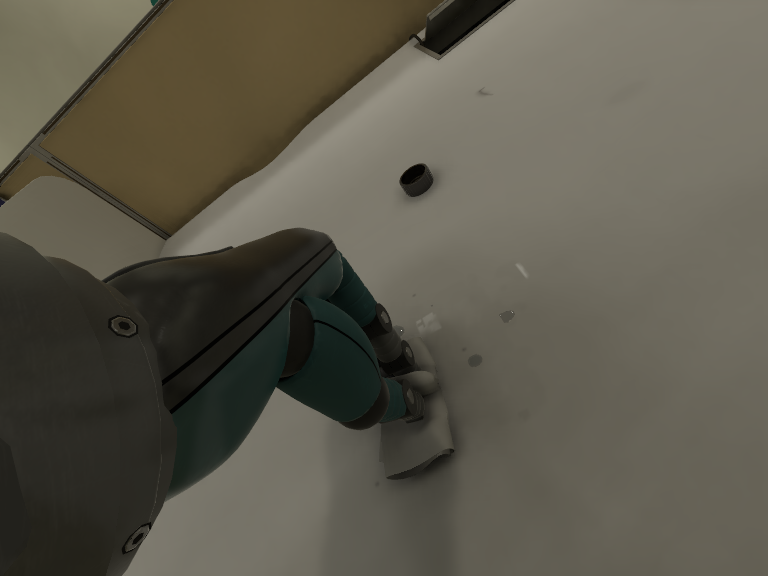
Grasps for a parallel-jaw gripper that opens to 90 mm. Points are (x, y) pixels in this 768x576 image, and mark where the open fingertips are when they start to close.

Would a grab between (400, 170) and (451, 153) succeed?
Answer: No

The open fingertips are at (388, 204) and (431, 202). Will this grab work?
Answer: No

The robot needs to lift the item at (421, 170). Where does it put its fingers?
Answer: [[395, 199], [443, 167]]

